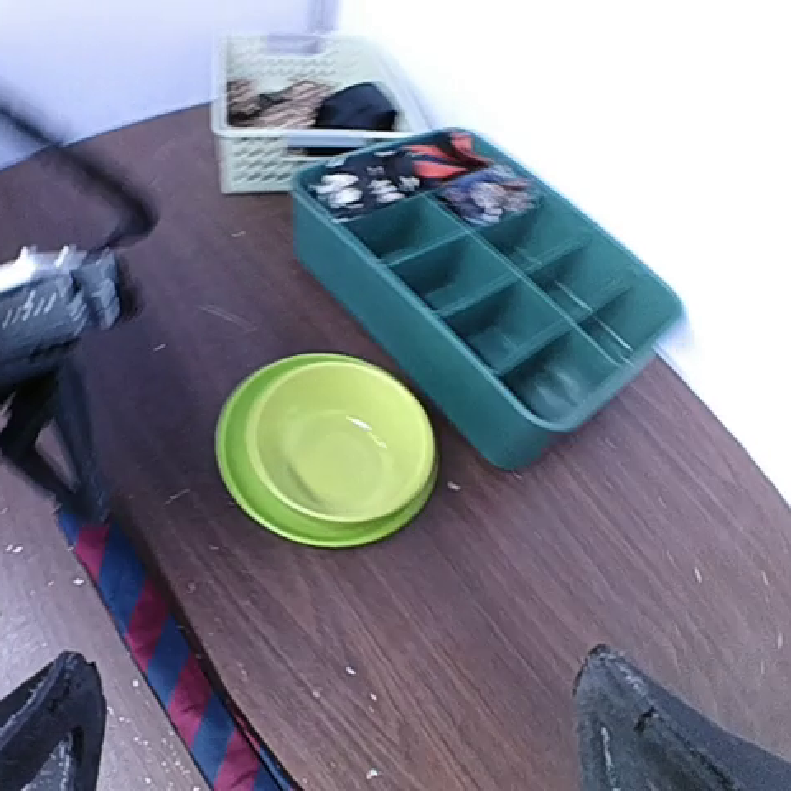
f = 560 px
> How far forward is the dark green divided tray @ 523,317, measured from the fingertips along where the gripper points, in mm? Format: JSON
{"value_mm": 370}
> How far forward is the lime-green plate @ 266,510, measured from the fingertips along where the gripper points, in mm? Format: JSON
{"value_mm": 231}
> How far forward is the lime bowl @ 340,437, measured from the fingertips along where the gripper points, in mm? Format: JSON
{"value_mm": 279}
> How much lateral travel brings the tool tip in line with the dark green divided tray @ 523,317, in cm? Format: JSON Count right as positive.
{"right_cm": 15.9}
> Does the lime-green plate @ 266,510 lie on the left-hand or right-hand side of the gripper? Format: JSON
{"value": "left"}
